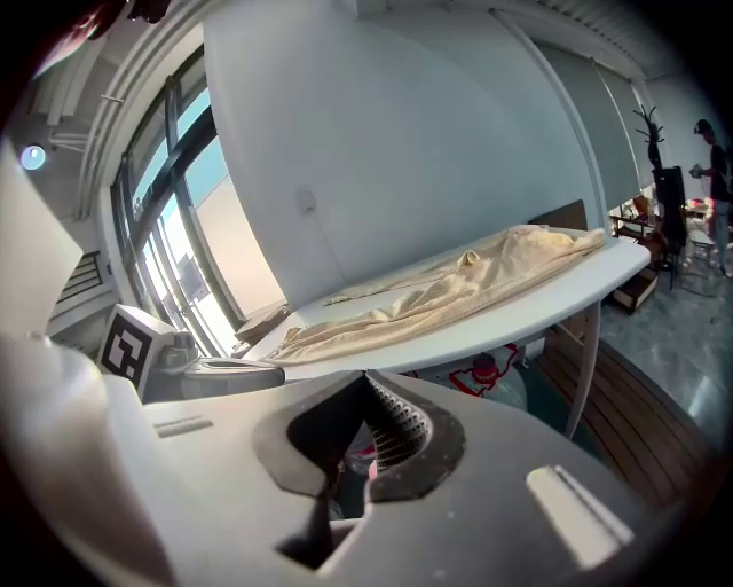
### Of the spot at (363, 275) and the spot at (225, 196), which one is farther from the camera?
the spot at (225, 196)

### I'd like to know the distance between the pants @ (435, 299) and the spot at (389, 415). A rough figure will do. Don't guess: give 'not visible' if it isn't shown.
approx. 12 inches

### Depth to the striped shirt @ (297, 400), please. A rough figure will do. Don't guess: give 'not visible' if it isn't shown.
not visible

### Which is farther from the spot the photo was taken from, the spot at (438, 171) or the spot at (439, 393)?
the spot at (438, 171)

